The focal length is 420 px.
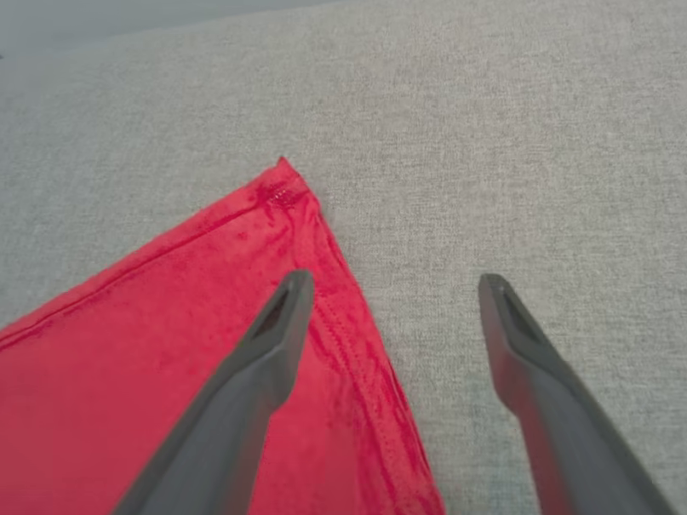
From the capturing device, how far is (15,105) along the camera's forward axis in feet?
1.071

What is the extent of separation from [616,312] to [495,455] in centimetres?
7.1

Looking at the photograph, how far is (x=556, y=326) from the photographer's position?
0.513 ft

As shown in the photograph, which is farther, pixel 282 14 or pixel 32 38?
pixel 32 38

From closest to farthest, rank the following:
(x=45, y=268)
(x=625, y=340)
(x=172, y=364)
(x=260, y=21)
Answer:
(x=625, y=340)
(x=172, y=364)
(x=45, y=268)
(x=260, y=21)

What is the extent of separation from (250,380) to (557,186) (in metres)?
0.164

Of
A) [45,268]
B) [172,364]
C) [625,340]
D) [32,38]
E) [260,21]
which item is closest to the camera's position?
[625,340]

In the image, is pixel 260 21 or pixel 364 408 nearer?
pixel 364 408

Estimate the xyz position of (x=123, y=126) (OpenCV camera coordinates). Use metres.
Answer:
(-0.141, -0.084, 0.276)

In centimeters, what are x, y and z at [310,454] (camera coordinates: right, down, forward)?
(-1.2, 7.2, 15.6)

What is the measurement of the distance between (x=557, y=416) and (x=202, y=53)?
0.327m

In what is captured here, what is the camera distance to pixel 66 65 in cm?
34.4

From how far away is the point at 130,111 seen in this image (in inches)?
11.17

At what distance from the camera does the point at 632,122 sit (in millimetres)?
190

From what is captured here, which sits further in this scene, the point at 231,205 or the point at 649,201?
the point at 231,205

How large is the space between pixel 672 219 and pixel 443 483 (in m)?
0.141

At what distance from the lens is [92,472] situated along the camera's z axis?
0.569 ft

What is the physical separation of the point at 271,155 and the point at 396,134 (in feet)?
0.226

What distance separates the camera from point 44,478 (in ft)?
0.581

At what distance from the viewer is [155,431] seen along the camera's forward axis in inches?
6.85

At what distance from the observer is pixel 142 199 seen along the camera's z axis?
0.238 metres

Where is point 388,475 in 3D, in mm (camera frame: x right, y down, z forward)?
(16, 75, 145)

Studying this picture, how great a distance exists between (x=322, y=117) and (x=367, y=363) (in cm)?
14.2
